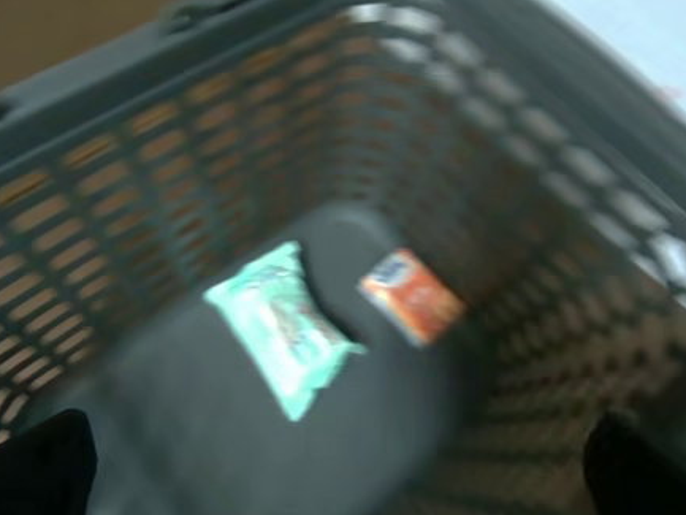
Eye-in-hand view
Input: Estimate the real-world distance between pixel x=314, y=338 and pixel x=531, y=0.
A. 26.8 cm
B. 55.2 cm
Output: A. 26.8 cm
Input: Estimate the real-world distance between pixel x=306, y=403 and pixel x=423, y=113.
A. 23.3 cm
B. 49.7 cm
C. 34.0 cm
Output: A. 23.3 cm
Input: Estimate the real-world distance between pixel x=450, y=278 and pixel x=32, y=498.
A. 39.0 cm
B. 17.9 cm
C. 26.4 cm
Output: A. 39.0 cm
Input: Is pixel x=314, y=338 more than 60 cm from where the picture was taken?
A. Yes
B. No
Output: B. No
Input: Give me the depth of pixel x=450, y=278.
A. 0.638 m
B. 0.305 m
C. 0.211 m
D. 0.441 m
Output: D. 0.441 m
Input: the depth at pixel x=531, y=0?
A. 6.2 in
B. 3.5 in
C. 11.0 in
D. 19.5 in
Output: C. 11.0 in
